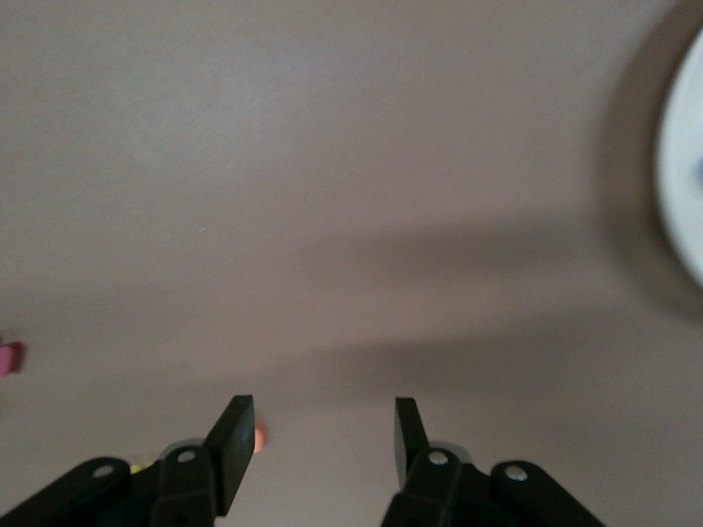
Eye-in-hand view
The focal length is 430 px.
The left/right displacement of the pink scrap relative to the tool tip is 0.196 m to the left.
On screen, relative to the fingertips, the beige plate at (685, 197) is higher.
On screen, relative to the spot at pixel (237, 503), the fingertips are higher.
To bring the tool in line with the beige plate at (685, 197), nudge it right.
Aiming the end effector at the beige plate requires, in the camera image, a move up.
